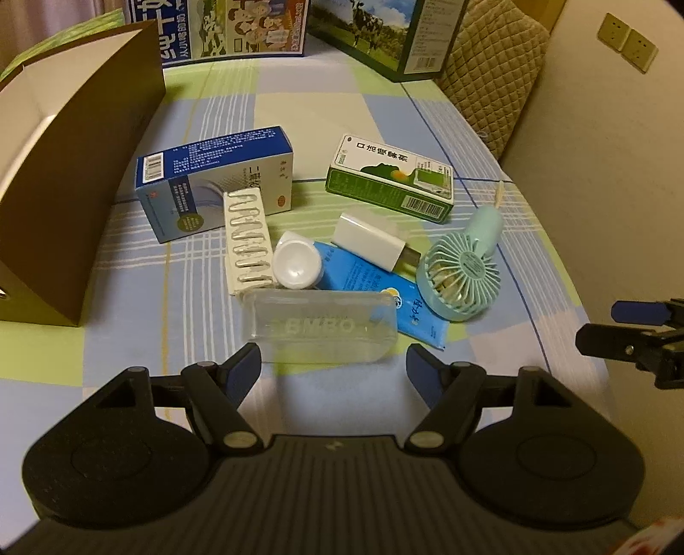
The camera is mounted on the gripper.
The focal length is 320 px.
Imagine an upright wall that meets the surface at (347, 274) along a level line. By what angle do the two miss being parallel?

71 degrees

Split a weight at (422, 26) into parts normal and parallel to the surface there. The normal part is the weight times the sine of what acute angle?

1 degree

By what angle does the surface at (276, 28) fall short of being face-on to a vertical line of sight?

89 degrees

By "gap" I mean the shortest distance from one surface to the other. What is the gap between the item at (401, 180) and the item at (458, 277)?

1.8 centimetres

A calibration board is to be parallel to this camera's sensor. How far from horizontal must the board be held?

31 degrees

